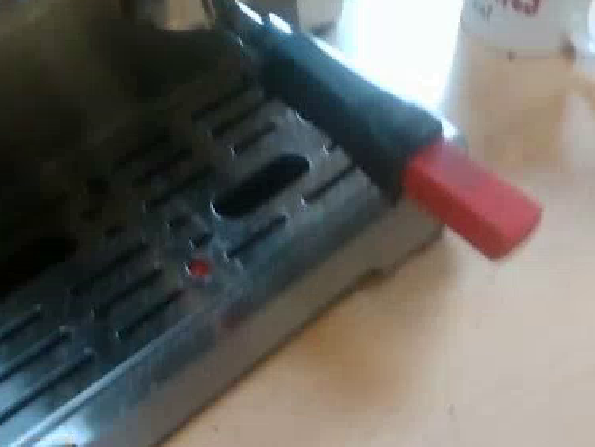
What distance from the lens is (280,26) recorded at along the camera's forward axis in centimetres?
37.0

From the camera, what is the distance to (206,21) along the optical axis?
1.226 feet

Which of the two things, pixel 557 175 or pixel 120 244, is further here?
pixel 557 175

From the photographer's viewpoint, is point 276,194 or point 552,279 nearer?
point 276,194

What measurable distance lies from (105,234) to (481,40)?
0.310 meters

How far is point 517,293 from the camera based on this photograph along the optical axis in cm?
49.2

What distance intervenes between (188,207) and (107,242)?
4.1 cm

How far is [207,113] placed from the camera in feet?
1.593

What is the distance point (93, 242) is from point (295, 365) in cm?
11.0

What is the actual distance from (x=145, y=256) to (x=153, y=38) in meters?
0.109

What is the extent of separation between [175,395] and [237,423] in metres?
0.049

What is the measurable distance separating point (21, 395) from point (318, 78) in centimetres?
16.6

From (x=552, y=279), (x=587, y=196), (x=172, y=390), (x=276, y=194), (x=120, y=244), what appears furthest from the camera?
(x=587, y=196)

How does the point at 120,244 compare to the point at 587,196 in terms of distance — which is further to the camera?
the point at 587,196

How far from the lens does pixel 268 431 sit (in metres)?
0.431

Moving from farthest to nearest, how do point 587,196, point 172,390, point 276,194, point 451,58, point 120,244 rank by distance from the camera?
1. point 451,58
2. point 587,196
3. point 276,194
4. point 120,244
5. point 172,390

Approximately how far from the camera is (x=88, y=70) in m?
0.443

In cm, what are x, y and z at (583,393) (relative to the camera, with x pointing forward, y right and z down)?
(45.3, 13.6, 8.1)

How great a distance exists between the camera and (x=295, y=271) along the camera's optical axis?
0.429 m

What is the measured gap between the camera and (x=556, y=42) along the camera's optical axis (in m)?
0.616

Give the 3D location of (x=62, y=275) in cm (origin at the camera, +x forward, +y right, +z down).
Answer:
(41.3, -9.9, 2.2)

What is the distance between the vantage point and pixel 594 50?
0.608 metres

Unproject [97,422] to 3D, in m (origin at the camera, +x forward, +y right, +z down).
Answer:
(0.371, -0.077, 0.077)
